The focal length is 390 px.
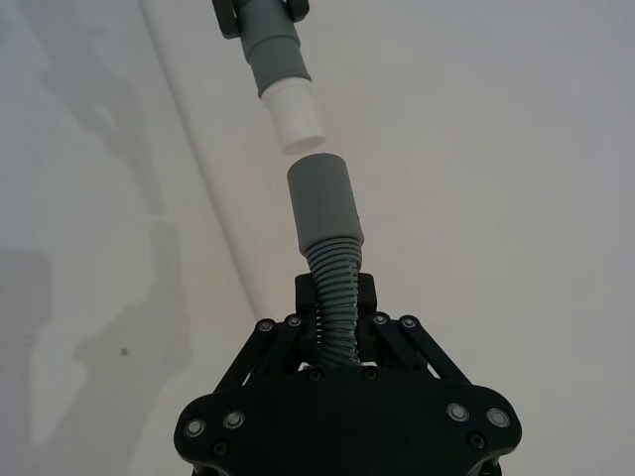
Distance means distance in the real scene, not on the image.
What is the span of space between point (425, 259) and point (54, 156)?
0.339 m

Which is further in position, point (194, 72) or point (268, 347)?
point (194, 72)

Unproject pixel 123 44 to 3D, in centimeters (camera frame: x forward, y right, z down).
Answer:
(41.8, -20.6, -21.0)

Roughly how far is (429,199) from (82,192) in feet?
1.037

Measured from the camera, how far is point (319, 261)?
0.547ft

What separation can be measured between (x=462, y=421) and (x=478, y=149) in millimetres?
369

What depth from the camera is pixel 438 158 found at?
41.1 cm

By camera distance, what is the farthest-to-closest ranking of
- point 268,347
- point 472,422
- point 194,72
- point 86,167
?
point 194,72 → point 86,167 → point 268,347 → point 472,422

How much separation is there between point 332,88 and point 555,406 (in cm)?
38.8

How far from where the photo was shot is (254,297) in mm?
393

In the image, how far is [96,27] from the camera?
1.320ft

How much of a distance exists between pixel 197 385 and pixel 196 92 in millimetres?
336

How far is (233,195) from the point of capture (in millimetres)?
437

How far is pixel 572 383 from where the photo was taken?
35.0cm

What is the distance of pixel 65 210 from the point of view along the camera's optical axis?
0.296 metres

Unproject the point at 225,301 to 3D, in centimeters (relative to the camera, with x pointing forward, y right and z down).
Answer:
(36.6, -8.3, 6.0)

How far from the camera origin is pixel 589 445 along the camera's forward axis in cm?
33.6

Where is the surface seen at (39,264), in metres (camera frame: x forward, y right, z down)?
(0.265, -0.189, 0.018)

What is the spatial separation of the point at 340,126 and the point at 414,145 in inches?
3.28

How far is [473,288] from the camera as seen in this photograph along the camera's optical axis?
379 millimetres

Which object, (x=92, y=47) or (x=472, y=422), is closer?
(x=472, y=422)

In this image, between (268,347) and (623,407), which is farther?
(623,407)

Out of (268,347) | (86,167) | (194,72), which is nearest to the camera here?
(268,347)
